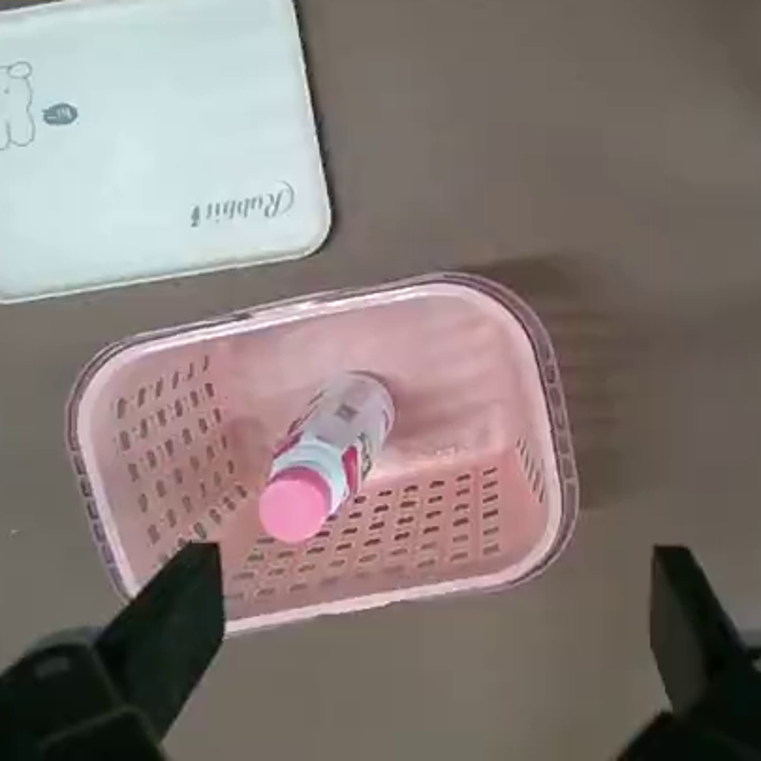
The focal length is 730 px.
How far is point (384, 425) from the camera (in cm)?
55.1
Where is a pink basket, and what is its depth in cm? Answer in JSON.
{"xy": [525, 404], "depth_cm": 45.2}
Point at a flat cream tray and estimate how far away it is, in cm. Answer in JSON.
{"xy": [121, 132], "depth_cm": 57.3}
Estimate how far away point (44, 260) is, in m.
0.590
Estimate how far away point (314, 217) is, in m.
0.581
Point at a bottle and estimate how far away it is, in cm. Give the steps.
Location: (322, 457)
Edges: (290, 435), (361, 479)
Apparent size = √((361 − 290)² + (479 − 435)²) = 84 px
True size ≈ 5.2 cm
Distance = focal length × true size ÷ apparent size = 730 × 5.2 ÷ 84 = 45.2 cm
